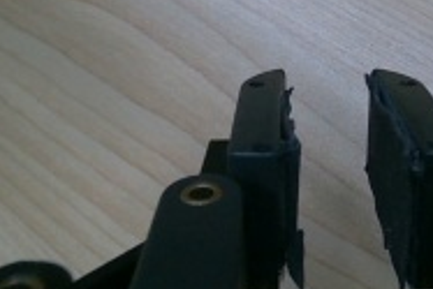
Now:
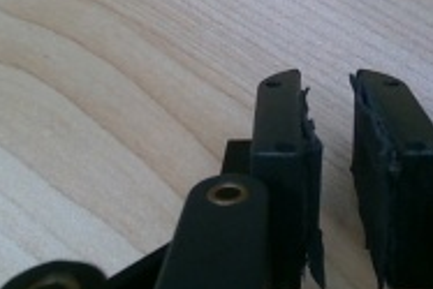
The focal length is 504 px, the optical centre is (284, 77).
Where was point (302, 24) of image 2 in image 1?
out of view
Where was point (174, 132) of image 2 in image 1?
[228, 53]
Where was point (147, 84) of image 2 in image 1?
[202, 15]
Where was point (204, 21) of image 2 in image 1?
out of view
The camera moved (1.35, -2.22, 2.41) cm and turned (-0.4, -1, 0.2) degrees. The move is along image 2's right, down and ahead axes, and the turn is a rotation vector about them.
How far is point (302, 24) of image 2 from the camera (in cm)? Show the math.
Match in image 1: out of view, so can't triangulate
Depth by eye: about 13.4 cm
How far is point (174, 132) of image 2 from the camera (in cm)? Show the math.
Match in image 1: (228, 53)
Lens distortion: small
Without the rotation = (228, 53) rotated by (0.4, 1, -0.2) degrees = (237, 50)
Disparity in y = 50 - 132 = -82 px
Pixels from centre = 50 - 77 = -27 px
Depth = (focal length * move down - pixels from centre * move ahead) / disparity = (504 * (-2.22) - (-27) * 2.41) / (-82) = (-1118.88 - (-65.07)) / (-82) = -1053.81 / (-82) = 12.9 cm
